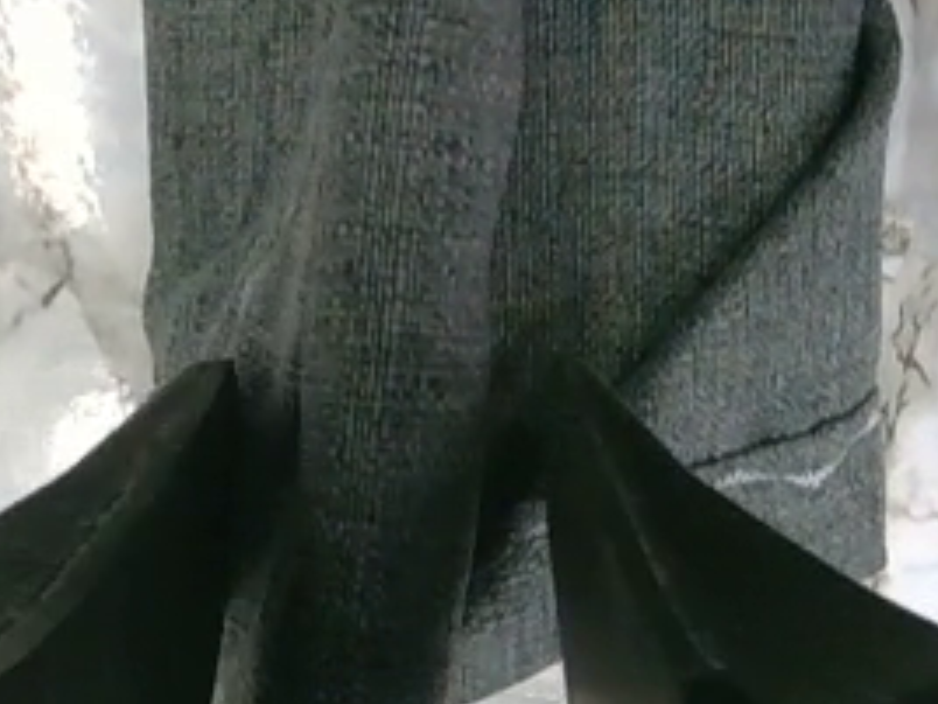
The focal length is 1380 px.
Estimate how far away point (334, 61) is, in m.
0.145
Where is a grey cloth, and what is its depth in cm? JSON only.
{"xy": [390, 208], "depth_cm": 13.9}
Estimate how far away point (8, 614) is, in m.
0.082
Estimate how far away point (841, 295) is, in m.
0.178
